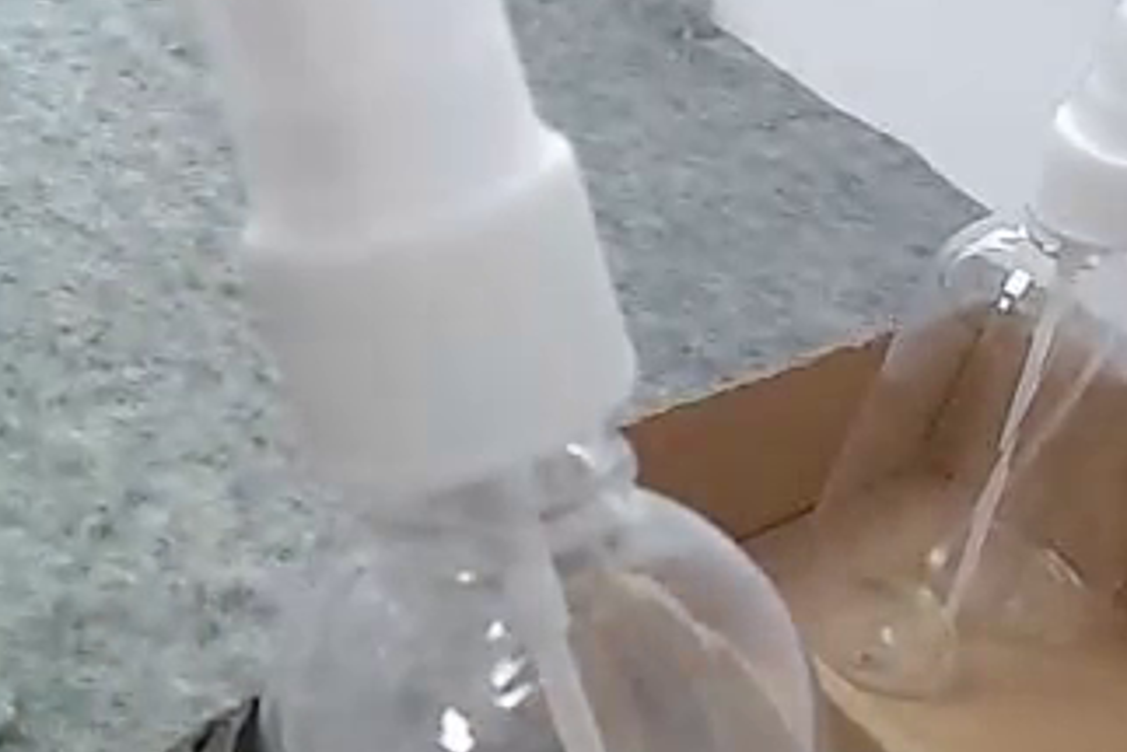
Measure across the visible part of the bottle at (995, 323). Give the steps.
Real size ≈ 3.9 cm
Edges: (925, 287), (1112, 383)
Apparent size = √((1112 - 925)² + (383 - 287)²) = 210 px
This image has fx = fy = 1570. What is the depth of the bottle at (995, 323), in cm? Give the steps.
Distance = focal length × real size / apparent size = 1570 × 3.9 / 210 = 29.2 cm
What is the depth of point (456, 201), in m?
0.09
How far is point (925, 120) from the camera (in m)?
0.56
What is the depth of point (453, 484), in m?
0.10
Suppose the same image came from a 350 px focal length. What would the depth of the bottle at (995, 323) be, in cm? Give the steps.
Distance = focal length × real size / apparent size = 350 × 3.9 / 210 = 6.5 cm
